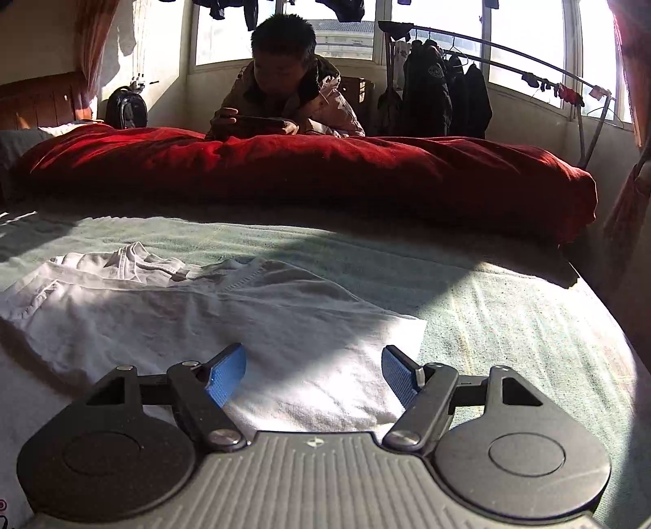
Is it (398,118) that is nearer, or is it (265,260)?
(265,260)

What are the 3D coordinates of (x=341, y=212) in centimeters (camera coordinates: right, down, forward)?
(4.2, -10.7, 47.5)

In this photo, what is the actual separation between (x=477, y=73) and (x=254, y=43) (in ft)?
4.60

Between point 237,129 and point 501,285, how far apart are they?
619 mm

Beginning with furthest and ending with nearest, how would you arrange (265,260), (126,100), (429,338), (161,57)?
1. (161,57)
2. (126,100)
3. (265,260)
4. (429,338)

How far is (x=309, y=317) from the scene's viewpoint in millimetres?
239

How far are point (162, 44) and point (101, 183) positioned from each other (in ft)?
6.37

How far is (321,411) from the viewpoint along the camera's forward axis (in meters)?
0.17

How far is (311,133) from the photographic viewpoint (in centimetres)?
72.0

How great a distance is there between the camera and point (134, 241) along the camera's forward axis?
0.38 metres

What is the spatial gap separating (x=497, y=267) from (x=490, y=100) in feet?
6.51

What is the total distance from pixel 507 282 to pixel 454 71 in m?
1.27

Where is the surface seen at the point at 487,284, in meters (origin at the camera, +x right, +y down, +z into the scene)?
(0.208, 0.005, 0.326)

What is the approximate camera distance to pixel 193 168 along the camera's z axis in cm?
50.0

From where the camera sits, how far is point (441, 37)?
42.17 inches

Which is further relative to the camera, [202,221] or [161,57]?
[161,57]

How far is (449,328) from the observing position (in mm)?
254

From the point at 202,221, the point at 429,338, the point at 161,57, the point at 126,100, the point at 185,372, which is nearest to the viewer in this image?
the point at 185,372

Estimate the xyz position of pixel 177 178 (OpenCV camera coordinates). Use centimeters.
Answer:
(-25.9, -19.0, 50.5)

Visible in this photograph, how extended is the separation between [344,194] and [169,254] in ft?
0.92

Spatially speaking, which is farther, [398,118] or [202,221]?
[398,118]

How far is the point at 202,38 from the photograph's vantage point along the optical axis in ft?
5.84

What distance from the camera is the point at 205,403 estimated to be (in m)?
0.07
